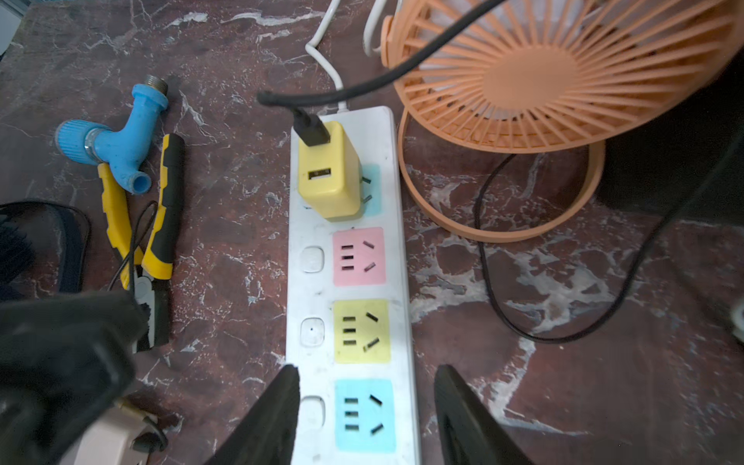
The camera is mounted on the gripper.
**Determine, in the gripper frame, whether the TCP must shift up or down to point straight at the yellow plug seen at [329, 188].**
up

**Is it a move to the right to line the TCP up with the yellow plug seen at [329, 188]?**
no

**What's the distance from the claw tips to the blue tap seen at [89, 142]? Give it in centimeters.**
31.4 centimeters

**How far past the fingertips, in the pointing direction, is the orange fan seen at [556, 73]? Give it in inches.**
2.8 inches

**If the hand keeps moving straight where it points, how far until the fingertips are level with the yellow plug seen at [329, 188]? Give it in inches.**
2.5 inches

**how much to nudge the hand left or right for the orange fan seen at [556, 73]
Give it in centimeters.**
8.4 centimeters right

